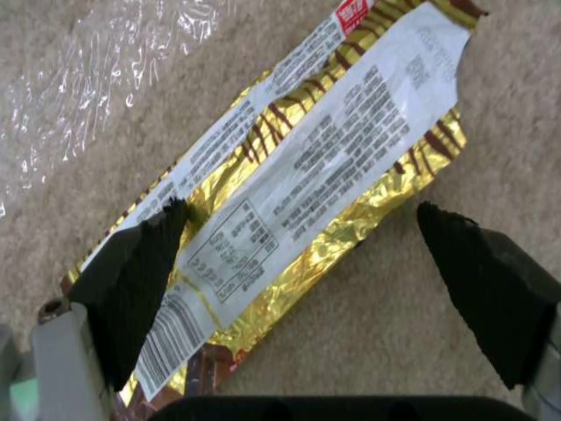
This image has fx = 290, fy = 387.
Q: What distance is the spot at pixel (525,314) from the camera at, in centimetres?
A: ~7.3 centimetres
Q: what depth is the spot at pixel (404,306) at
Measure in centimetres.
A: ~12.1 centimetres
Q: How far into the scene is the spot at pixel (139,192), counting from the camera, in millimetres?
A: ~133 millimetres
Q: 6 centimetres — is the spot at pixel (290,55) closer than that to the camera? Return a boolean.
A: false
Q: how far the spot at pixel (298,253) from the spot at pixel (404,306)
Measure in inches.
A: ~1.9 inches
